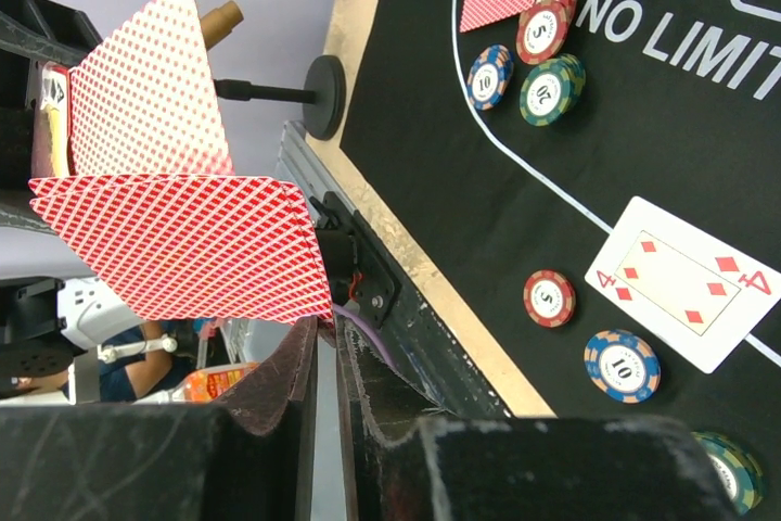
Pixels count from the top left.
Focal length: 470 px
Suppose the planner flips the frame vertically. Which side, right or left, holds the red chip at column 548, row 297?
Right
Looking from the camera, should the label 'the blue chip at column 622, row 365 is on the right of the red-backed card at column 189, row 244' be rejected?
No
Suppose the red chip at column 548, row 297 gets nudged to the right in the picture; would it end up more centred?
No
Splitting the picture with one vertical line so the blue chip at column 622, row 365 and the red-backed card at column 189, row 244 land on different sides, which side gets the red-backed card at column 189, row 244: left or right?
Left
